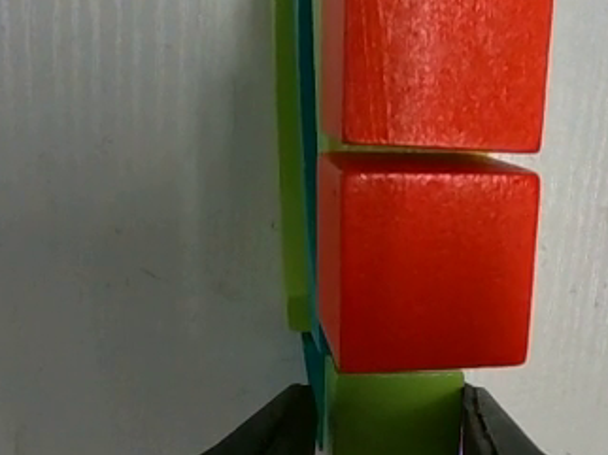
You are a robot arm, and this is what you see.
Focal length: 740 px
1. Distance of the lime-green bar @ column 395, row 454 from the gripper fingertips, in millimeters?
approx. 14 mm
